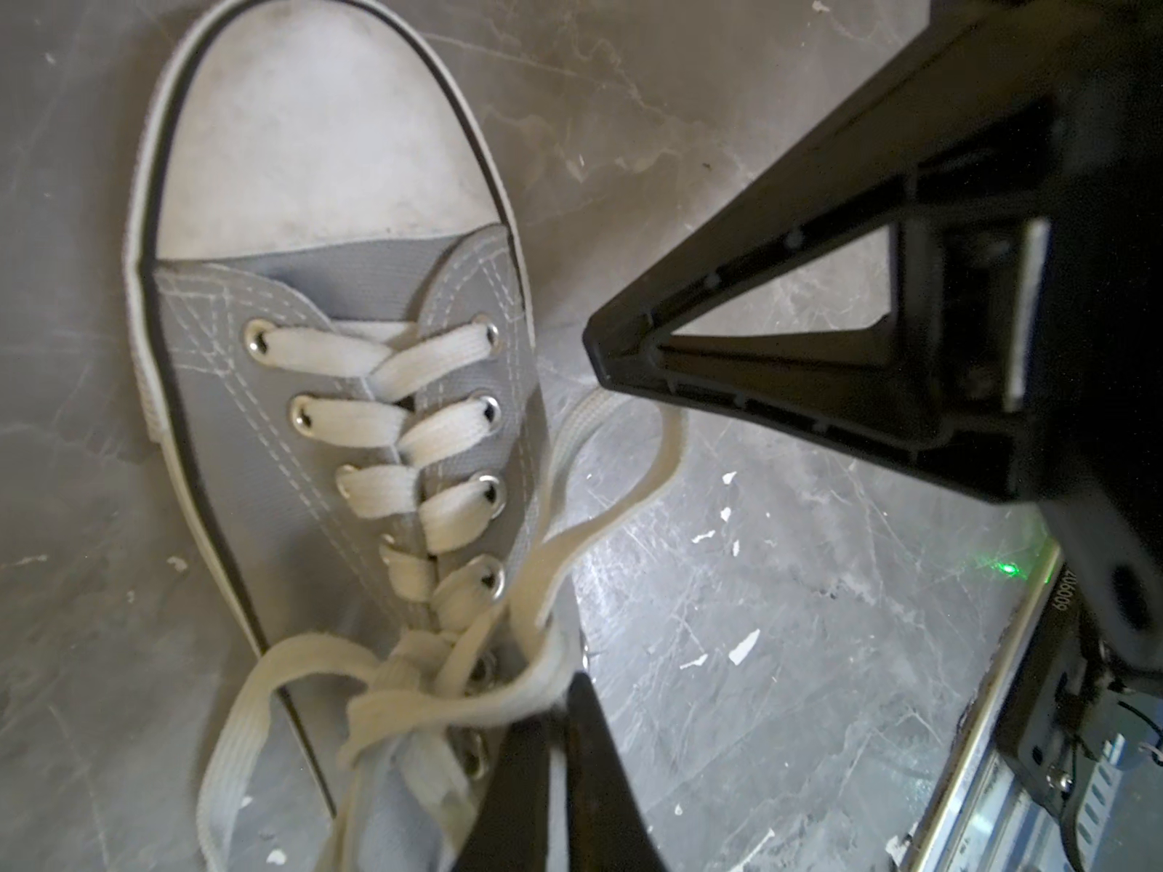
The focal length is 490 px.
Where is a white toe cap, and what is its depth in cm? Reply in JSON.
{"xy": [321, 150], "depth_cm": 9.6}
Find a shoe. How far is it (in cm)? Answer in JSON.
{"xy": [326, 285], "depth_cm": 9.8}
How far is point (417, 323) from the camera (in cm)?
10.1
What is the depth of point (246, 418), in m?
0.10
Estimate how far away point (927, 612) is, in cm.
23.0
